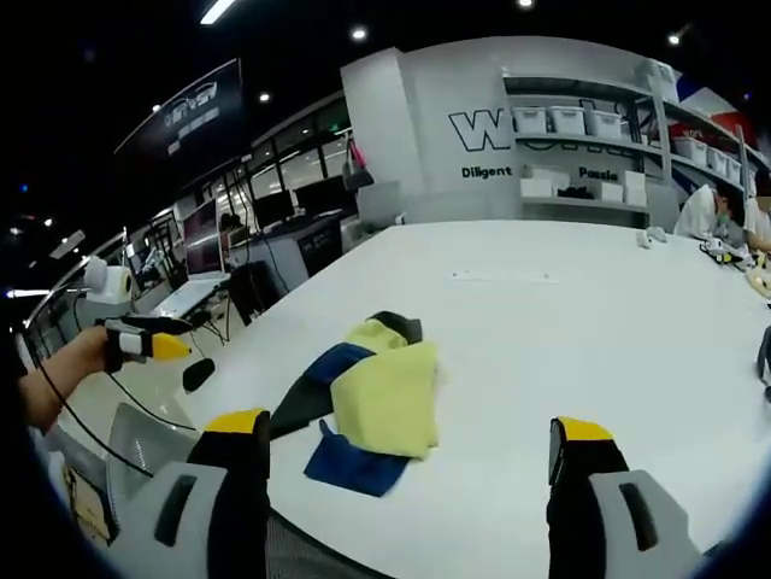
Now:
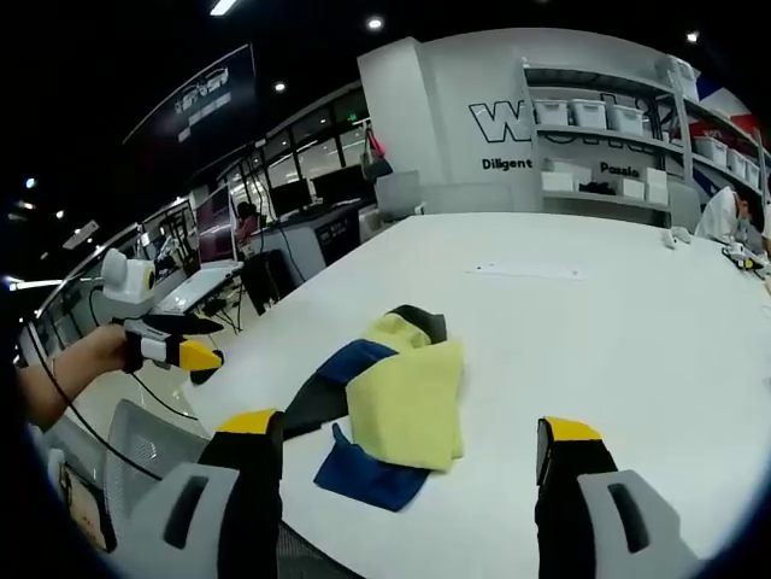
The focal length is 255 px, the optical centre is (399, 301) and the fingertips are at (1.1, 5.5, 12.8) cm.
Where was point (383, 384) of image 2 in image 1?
[364, 382]
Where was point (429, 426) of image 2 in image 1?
[407, 418]
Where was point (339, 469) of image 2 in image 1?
[326, 461]
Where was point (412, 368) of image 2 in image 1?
[390, 367]
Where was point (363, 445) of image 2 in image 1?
[347, 436]
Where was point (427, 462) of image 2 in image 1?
[406, 451]
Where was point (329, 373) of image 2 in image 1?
[315, 374]
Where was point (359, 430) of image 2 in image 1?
[343, 423]
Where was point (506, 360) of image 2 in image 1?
[480, 359]
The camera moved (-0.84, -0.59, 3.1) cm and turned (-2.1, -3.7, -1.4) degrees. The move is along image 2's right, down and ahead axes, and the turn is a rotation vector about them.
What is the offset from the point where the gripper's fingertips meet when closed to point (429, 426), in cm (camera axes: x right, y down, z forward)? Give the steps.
Match in image 1: (407, 418)
Lens distortion: too large to triangulate
Depth by eye ≈ 24.2 cm
Right of the camera ≈ 3.1 cm
Down from the camera ≈ 13.0 cm
From the fingertips = (right, down, depth) - fingertips = (3.1, 13.0, 24.2) - (1.1, 5.5, 12.8) = (2.0, 7.5, 11.4) cm
Is that point where the fingertips would close? no
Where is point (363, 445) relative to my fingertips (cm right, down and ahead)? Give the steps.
Match in image 1: (347, 436)
Lens distortion: too large to triangulate
Depth by eye ≈ 23.4 cm
Right of the camera ≈ -3.8 cm
Down from the camera ≈ 15.1 cm
From the fingertips = (right, down, depth) - fingertips = (-3.8, 15.1, 23.4) - (1.1, 5.5, 12.8) = (-4.9, 9.6, 10.6) cm
Is that point where the fingertips would close? no
